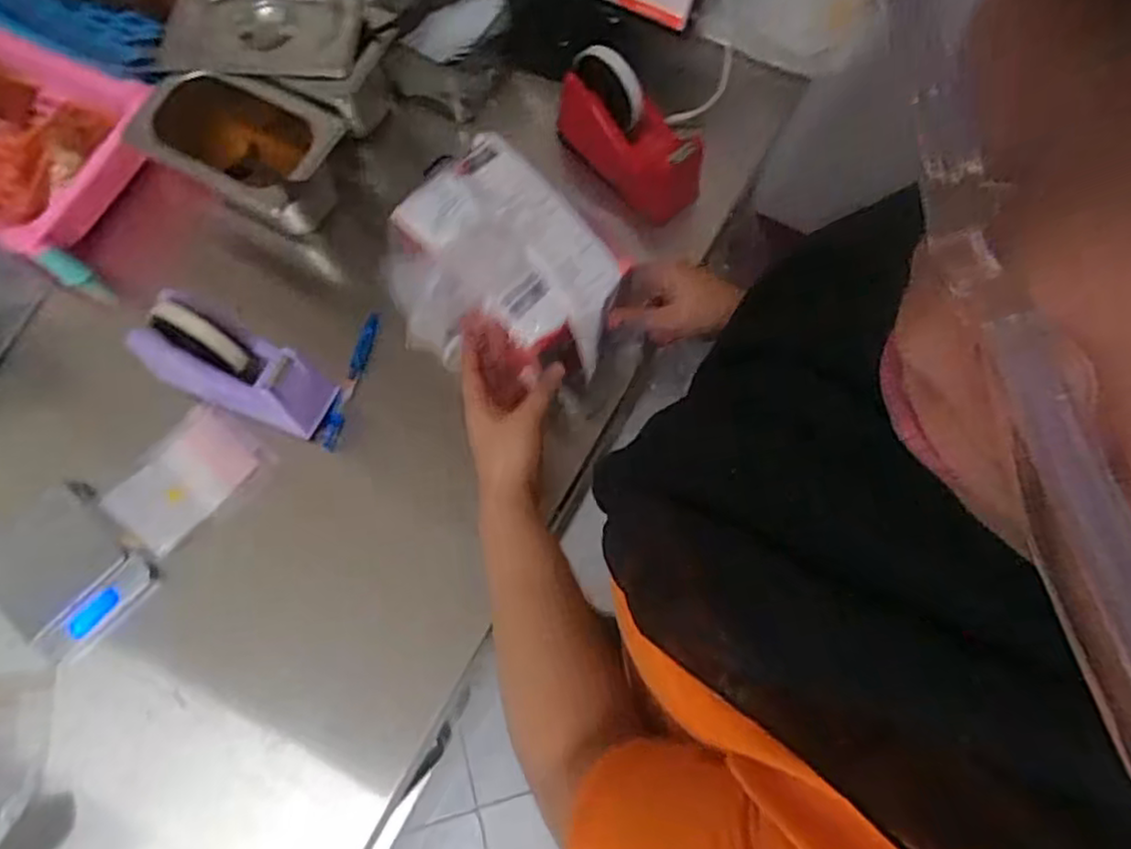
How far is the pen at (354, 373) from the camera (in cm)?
64.6
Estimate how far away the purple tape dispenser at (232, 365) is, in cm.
58.9
